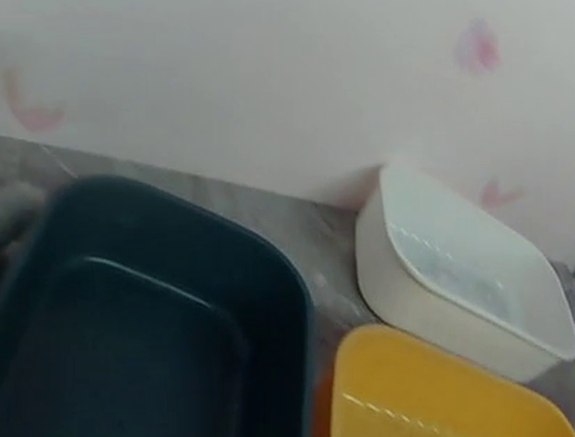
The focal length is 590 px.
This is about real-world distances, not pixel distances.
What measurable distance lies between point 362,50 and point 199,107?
0.444 feet

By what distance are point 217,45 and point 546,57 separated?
313 mm

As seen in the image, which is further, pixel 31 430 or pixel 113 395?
pixel 113 395

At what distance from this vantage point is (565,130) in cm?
58.0

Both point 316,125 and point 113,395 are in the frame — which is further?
point 316,125

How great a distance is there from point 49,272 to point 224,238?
109mm

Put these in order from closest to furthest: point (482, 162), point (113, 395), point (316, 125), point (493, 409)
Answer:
point (113, 395) → point (493, 409) → point (316, 125) → point (482, 162)

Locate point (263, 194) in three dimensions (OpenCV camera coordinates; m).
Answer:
(-0.021, -0.021, 0.516)

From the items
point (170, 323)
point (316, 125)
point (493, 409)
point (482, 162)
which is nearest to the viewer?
point (170, 323)

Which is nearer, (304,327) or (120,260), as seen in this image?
(304,327)

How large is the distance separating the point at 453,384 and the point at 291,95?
0.251 meters

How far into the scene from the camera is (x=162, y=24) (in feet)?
1.256

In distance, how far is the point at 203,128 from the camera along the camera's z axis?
1.500 ft

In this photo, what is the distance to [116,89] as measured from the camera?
1.343ft

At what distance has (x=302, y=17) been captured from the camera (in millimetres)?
410

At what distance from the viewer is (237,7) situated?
39.0 cm

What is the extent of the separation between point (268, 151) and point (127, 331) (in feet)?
0.698

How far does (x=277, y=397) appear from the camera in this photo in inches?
12.31

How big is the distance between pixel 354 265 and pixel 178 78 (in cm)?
21.9

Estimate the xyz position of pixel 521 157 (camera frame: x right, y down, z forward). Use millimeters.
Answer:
(254, -67, 591)

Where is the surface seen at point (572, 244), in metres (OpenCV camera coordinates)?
(0.410, 0.031, 0.758)

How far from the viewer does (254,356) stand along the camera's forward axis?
36.4 centimetres

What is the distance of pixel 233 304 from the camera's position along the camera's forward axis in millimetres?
379
